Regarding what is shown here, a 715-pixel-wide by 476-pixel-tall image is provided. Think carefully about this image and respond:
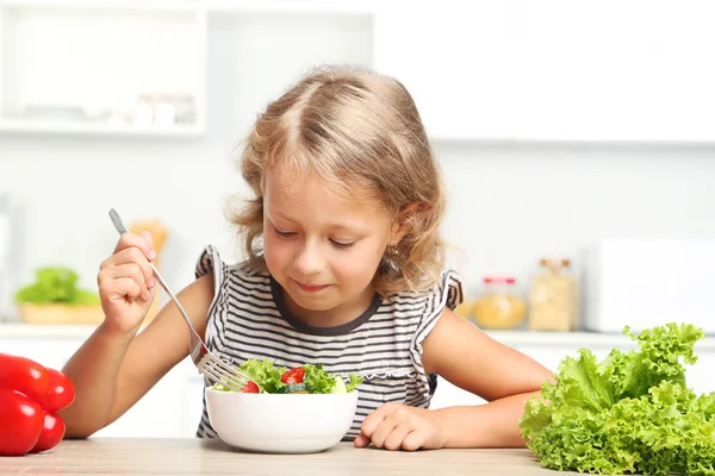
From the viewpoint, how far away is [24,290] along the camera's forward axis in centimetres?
335

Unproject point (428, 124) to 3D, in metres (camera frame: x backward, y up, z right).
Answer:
(-3.42, 0.38, 0.24)

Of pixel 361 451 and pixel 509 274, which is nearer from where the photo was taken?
pixel 361 451

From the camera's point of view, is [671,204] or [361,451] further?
[671,204]

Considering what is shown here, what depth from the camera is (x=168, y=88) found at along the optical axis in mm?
3672

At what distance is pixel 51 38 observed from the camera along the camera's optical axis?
3652 millimetres

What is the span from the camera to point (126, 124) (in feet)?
11.5

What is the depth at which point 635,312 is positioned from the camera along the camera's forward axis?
3344 mm

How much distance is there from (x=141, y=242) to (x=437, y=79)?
7.59ft

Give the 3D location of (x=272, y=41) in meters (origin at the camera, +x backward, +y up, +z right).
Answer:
(-3.74, 0.73, -0.31)

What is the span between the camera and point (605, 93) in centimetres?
340

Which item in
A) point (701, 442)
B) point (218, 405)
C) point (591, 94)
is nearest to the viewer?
point (701, 442)

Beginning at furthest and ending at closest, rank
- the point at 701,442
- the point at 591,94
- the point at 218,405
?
the point at 591,94, the point at 218,405, the point at 701,442

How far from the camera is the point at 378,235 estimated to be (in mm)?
1344

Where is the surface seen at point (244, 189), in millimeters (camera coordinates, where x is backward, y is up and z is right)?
(-3662, 174, -406)

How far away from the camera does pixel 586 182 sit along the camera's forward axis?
375 cm

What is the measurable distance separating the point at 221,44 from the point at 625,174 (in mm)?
1563

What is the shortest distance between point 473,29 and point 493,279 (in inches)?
33.9

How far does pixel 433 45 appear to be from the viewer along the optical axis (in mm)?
3410

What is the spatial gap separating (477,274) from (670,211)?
0.76 meters

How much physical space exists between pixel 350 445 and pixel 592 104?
2438mm

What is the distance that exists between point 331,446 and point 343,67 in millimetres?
619

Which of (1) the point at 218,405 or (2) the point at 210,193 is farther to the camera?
(2) the point at 210,193
